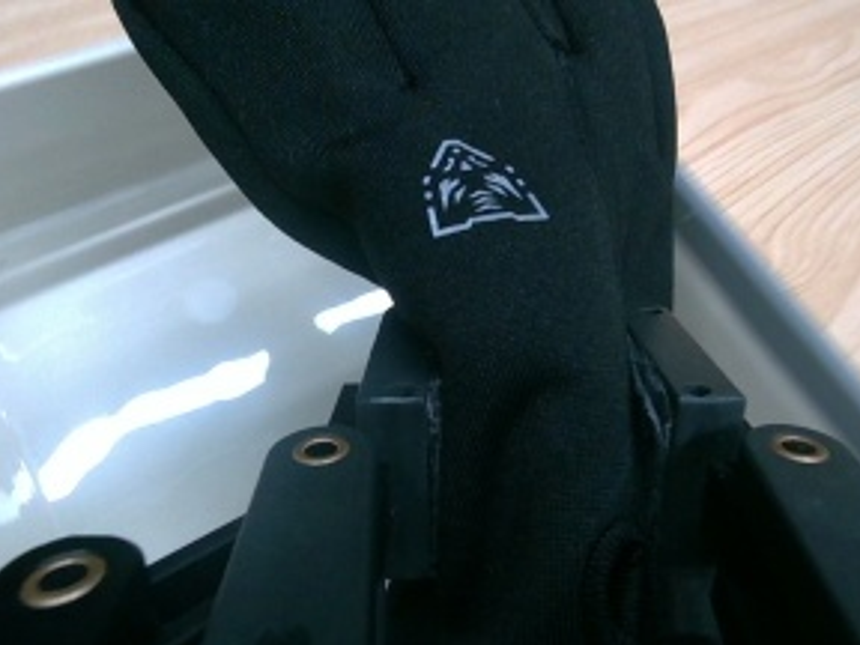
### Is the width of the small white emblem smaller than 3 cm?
Yes.

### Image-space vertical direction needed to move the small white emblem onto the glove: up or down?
Down.

